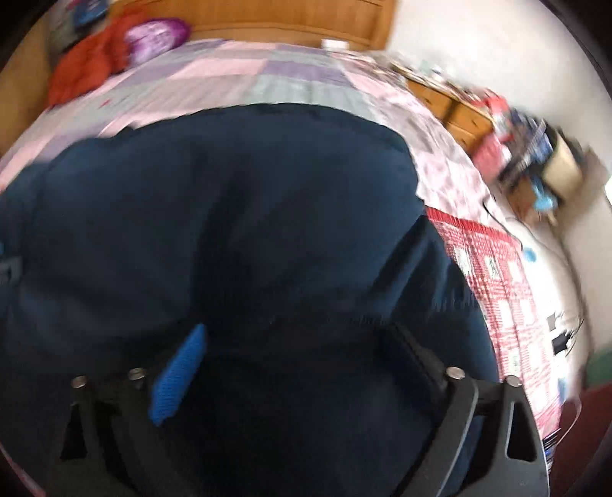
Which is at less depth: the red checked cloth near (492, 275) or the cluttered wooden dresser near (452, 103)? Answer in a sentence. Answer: Between the red checked cloth near (492, 275) and the cluttered wooden dresser near (452, 103), the one closer to the camera is the red checked cloth.
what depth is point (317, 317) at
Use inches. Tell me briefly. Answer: The camera sees point (317, 317) at a depth of 4.5 inches.
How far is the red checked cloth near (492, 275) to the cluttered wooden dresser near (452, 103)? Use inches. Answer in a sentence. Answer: The red checked cloth near (492, 275) and the cluttered wooden dresser near (452, 103) sit about 61.6 inches from each other.
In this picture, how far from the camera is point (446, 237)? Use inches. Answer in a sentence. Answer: Seen from the camera, point (446, 237) lies at a depth of 11.9 inches.
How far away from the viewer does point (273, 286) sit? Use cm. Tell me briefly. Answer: Point (273, 286) is at a depth of 11.5 centimetres.
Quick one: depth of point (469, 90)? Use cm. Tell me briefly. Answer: The camera is separated from point (469, 90) by 115.9 centimetres.
